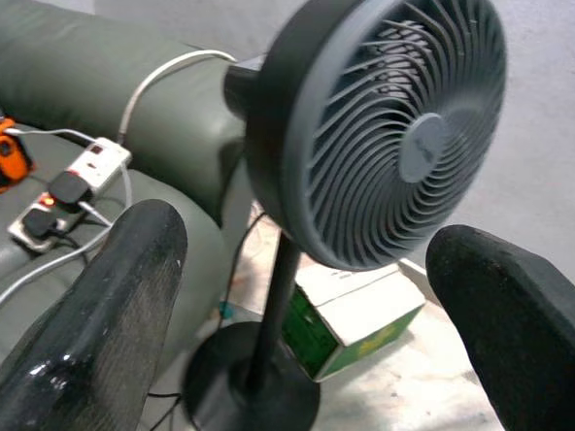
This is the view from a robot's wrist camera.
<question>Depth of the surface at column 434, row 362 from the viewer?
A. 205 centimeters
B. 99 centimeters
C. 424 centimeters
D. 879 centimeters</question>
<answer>B. 99 centimeters</answer>
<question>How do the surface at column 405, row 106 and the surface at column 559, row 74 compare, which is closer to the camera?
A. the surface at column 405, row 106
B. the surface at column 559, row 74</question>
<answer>A. the surface at column 405, row 106</answer>
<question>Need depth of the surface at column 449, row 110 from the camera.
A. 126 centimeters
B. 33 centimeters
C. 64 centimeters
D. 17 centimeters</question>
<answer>B. 33 centimeters</answer>
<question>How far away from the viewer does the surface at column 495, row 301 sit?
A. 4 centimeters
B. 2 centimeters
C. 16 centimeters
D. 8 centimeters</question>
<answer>D. 8 centimeters</answer>
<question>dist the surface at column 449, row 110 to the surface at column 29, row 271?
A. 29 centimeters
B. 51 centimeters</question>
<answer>B. 51 centimeters</answer>
